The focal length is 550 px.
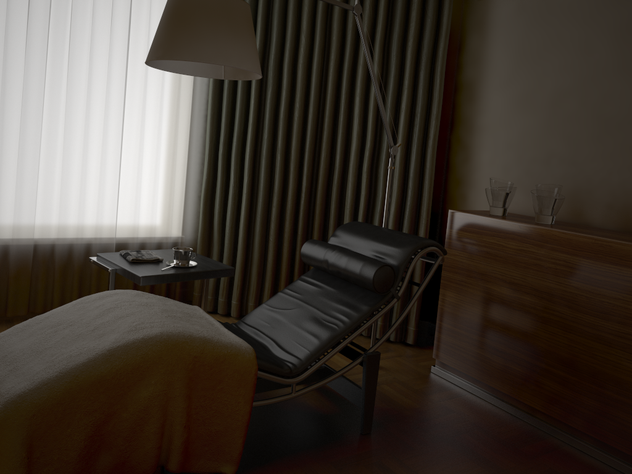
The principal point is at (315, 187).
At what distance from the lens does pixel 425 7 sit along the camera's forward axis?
3.33 metres

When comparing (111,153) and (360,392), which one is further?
(111,153)

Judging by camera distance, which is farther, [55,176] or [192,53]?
[55,176]

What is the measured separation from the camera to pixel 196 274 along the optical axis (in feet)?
8.52

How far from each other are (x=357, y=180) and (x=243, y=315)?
119cm

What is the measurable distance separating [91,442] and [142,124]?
2.17 m

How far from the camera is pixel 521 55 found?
3.08m

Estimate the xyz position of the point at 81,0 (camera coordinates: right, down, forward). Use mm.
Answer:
(-1364, -1090, 3166)

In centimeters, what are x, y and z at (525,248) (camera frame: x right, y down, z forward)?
(97, 28, 252)

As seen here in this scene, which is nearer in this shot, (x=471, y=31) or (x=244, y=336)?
(x=244, y=336)

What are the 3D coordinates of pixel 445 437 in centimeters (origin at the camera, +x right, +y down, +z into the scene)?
(54, 104, 228)

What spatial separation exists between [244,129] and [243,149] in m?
0.13

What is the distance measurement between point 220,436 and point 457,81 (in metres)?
2.54

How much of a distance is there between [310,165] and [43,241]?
165 cm

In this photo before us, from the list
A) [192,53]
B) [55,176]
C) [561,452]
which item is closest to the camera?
[192,53]

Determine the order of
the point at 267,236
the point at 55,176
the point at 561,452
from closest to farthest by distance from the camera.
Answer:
the point at 561,452
the point at 55,176
the point at 267,236

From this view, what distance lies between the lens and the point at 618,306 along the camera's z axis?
216 centimetres

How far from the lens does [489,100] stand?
3.25 m

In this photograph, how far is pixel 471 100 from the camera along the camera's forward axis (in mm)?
3365

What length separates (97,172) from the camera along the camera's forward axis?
3.33 m

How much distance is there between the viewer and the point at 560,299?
2.36 m

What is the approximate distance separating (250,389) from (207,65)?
4.35 ft

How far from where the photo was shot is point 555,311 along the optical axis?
2378 mm
